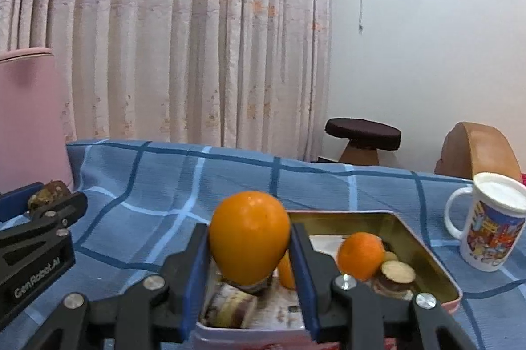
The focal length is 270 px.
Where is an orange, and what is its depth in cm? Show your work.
Position in the image: (249, 231)
Edge pixels: (209, 238), (289, 238)
Size in pixels = 289 - 209 = 80 px
Actual size: about 3.2 cm
Distance from the camera = focal length * actual size / size in pixels = 270 * 3.2 / 80 = 10.8 cm
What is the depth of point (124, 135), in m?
1.153
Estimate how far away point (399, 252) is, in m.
0.251
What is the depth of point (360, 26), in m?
2.152
